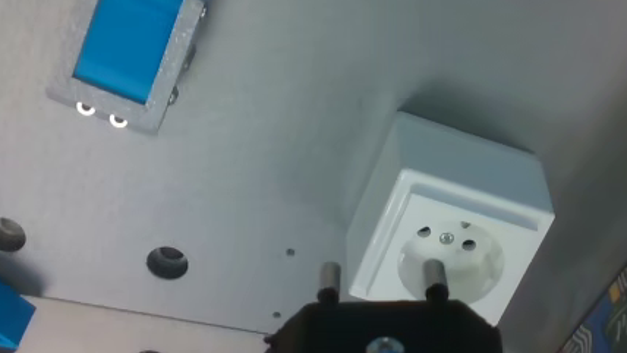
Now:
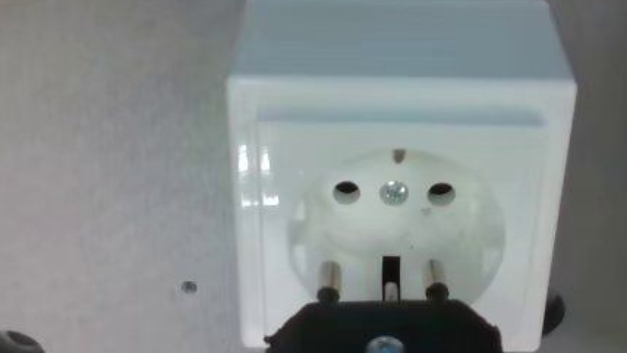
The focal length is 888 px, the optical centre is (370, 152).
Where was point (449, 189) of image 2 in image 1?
[473, 243]
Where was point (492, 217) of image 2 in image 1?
[494, 264]
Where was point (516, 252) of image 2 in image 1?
[501, 284]
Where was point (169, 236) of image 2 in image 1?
[293, 222]
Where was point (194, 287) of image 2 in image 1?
[293, 253]
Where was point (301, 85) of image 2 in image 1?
[434, 181]
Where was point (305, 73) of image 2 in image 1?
[436, 176]
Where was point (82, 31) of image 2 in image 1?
[301, 105]
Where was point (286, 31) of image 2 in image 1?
[422, 147]
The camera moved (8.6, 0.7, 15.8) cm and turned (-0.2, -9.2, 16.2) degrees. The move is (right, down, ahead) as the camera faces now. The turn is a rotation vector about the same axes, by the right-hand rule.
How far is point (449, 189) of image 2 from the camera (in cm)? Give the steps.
Match in image 1: (473, 243)
Lens distortion: small
Corrected for the turn = (473, 243) rotated by (0.2, 9.2, -16.2) degrees = (642, 189)
Disparity in x = 642 − 449 = 193 px
Pixels from centre = 642 − 370 = 272 px
Depth = (focal length × move right − pixels from centre × move ahead) / disparity = (888 × 8.6 − 272 × 15.8) / 193 = (7636.8 − 4297.6) / 193 = 3339.2 / 193 = 17.3 cm
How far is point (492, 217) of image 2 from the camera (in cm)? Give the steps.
Match in image 1: (494, 264)
Lens distortion: small
Corrected for the turn = (494, 264) rotated by (0.2, 9.2, -16.2) degrees = (669, 204)
Disparity in x = 669 − 492 = 177 px
Pixels from centre = 669 − 370 = 299 px
Depth = (focal length × move right − pixels from centre × move ahead) / disparity = (888 × 8.6 − 299 × 15.8) / 177 = (7636.8 − 4724.2) / 177 = 2912.6 / 177 = 16.5 cm
